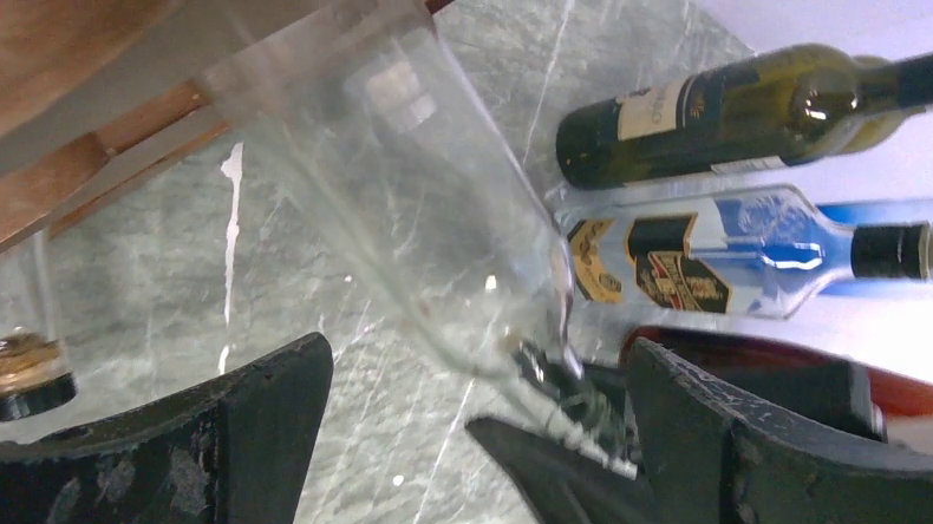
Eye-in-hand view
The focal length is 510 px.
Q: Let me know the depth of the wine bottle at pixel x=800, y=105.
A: 296 mm
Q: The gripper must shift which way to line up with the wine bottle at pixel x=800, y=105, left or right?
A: right
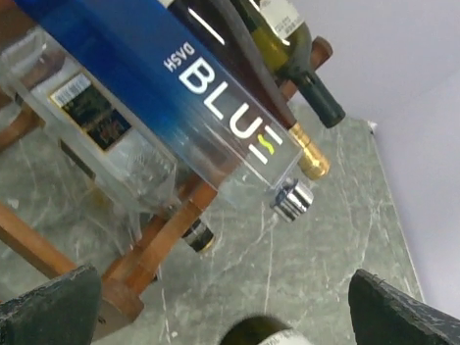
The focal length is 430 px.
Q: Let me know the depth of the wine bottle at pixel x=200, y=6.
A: 370 mm
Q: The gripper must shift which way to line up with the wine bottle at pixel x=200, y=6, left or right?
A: left
